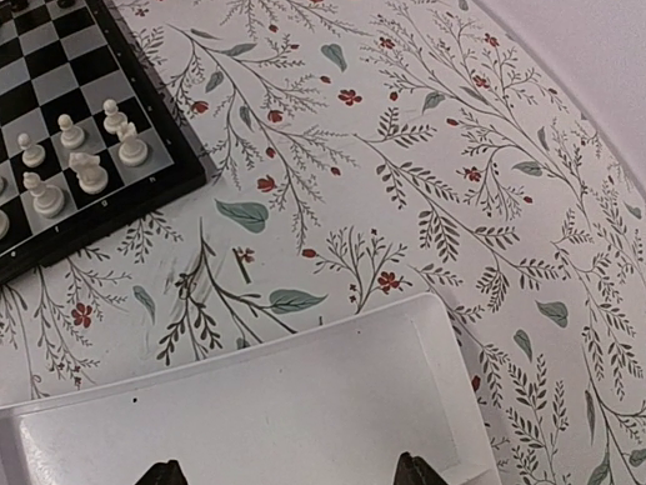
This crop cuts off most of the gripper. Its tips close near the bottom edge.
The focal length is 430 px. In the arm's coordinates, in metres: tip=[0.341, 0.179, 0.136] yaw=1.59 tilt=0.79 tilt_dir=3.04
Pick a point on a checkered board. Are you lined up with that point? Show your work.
Checkered board: at (56, 60)
Going straight down, the gripper lands at: (257, 443)
Offset right in the picture ≈ -0.154 m
Offset up in the picture ≈ 0.254 m
Picture right, in the arm's axes = (cos(yaw), sin(yaw)) = (cos(1.59), sin(1.59)) = (-0.019, 1.000)
Picture up, in the arm's axes = (-sin(yaw), cos(yaw)) = (-1.000, -0.019)
Move = offset right × picture right + offset up × picture up = -0.154 × (-0.019, 1.000) + 0.254 × (-1.000, -0.019) = (-0.251, -0.159) m
New position = tip + move = (0.341, 0.179) + (-0.251, -0.159) = (0.090, 0.020) m
Distance to move = √((-0.251)² + (-0.159)²) = 0.297 m
Lined up (within 0.02 m)? 0.297 ≥ 0.02, so no
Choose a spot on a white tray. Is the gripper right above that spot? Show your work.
White tray: at (286, 431)
Going straight down, the gripper lands at: (257, 443)
Offset right in the picture ≈ 0.015 m
Offset up in the picture ≈ 0.006 m
Picture right, in the arm's axes = (cos(yaw), sin(yaw)) = (cos(1.59), sin(1.59)) = (-0.019, 1.000)
Picture up, in the arm's axes = (-sin(yaw), cos(yaw)) = (-1.000, -0.019)
Move = offset right × picture right + offset up × picture up = 0.015 × (-0.019, 1.000) + 0.006 × (-1.000, -0.019) = (-0.006, 0.015) m
New position = tip + move = (0.341, 0.179) + (-0.006, 0.015) = (0.335, 0.194) m
Distance to move = √((-0.006)² + 0.015²) = 0.016 m
Lined up (within 0.02 m)? 0.016 < 0.02, so yes
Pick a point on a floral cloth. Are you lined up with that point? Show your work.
Floral cloth: at (397, 154)
Going straight down, the gripper lands at: (257, 443)
Offset right in the picture ≈ 0.099 m
Offset up in the picture ≈ 0.183 m
Picture right, in the arm's axes = (cos(yaw), sin(yaw)) = (cos(1.59), sin(1.59)) = (-0.019, 1.000)
Picture up, in the arm's axes = (-sin(yaw), cos(yaw)) = (-1.000, -0.019)
Move = offset right × picture right + offset up × picture up = 0.099 × (-0.019, 1.000) + 0.183 × (-1.000, -0.019) = (-0.185, 0.096) m
New position = tip + move = (0.341, 0.179) + (-0.185, 0.096) = (0.156, 0.275) m
Distance to move = √((-0.185)² + 0.096²) = 0.208 m
Lined up (within 0.02 m)? 0.208 ≥ 0.02, so no
